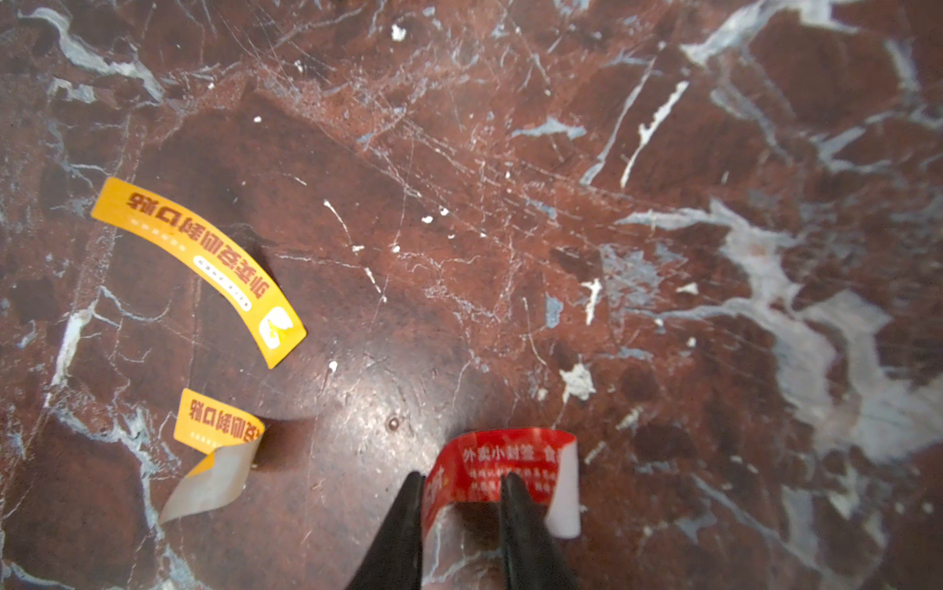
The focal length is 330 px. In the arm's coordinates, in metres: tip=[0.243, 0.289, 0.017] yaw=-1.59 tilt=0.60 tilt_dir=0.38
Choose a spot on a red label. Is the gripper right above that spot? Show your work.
Red label: pixel (504, 456)
Spot straight below the gripper: (469, 475)
Offset right in the picture: about 0.011 m
Offset up in the picture: about 0.006 m
Picture right, in the arm's axes = (cos(yaw), sin(yaw)) = (cos(-1.59), sin(-1.59)) = (-0.019, -1.000)
Picture up, in the arm's axes = (-sin(yaw), cos(yaw)) = (1.000, -0.019)
Move = offset right * picture right + offset up * picture up = 0.011 * (-0.019, -1.000) + 0.006 * (1.000, -0.019) = (0.006, -0.011) m
Goal = tip + move = (0.243, 0.289) + (0.006, -0.011) = (0.249, 0.278) m
Distance to move = sqrt(0.006^2 + (-0.011)^2) = 0.013 m
Lined up (within 0.02 m)? 0.013 < 0.02, so yes
